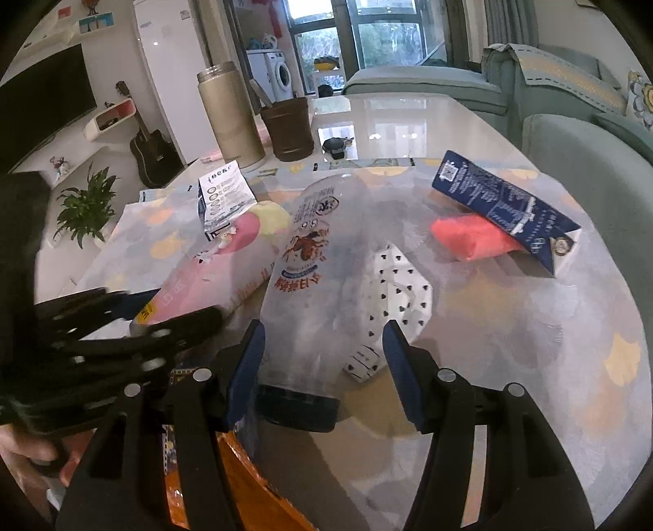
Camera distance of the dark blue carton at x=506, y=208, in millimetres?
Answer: Roughly 142 mm
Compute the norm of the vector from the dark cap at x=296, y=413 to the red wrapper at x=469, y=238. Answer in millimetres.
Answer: Roughly 149 mm
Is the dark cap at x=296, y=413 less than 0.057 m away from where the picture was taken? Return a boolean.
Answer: False
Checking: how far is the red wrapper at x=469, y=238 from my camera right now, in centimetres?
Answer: Roughly 15.1 cm
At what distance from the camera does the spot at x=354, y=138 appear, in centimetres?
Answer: Roughly 39.1 cm
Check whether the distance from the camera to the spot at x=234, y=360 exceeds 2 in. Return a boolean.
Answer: True
